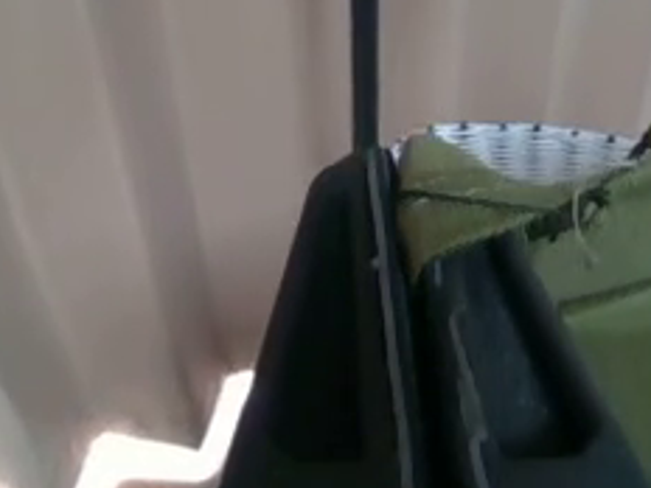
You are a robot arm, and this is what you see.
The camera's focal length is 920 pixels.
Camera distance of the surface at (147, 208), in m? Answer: The camera is 0.924 metres from the surface at (147, 208).
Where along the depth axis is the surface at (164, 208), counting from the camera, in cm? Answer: 94.5 centimetres from the camera.
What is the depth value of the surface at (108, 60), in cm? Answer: Close to 80.6 centimetres.
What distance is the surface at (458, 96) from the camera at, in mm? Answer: About 1074 millimetres from the camera.
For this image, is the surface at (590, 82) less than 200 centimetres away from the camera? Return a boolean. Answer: true
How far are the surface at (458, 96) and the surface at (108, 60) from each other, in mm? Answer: Around 438 millimetres.
